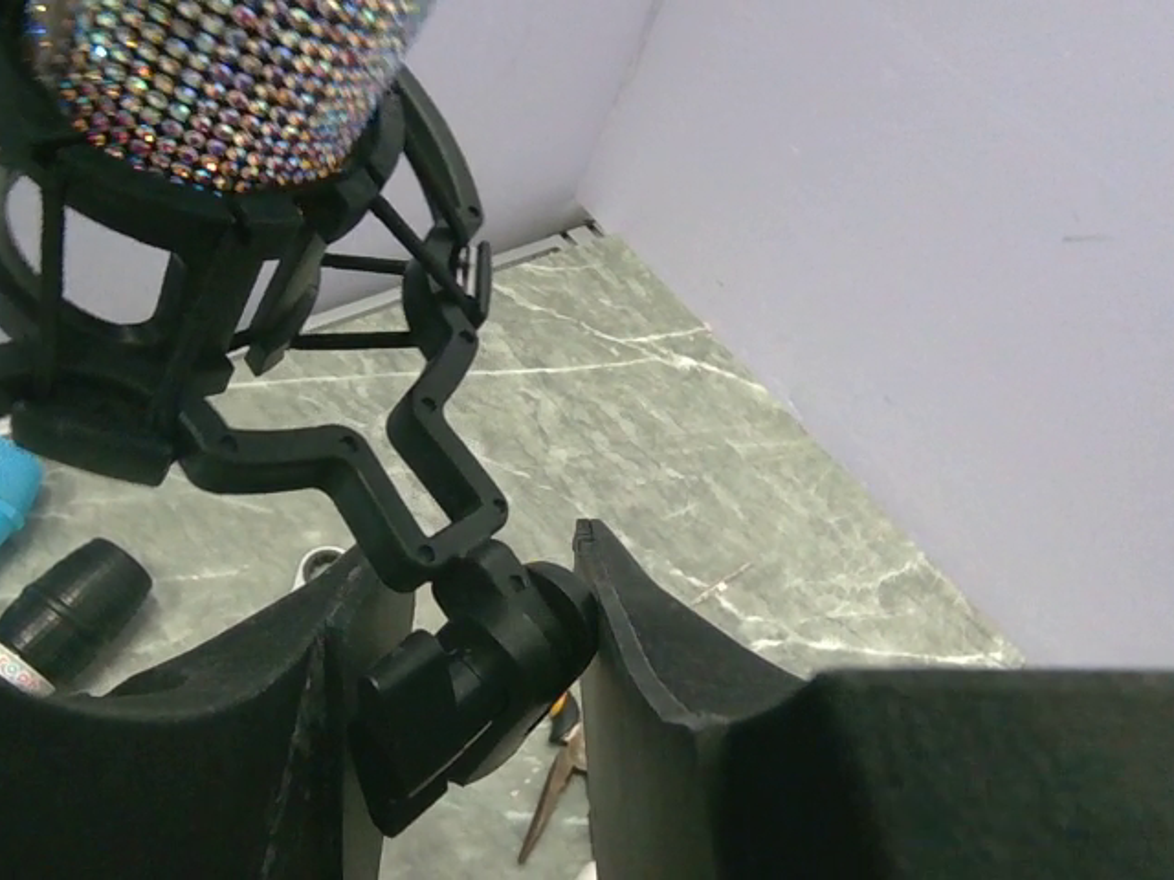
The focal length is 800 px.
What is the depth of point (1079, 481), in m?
0.451
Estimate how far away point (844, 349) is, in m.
0.540
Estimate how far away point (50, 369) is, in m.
0.100
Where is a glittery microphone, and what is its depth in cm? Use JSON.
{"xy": [219, 90], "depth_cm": 9.1}
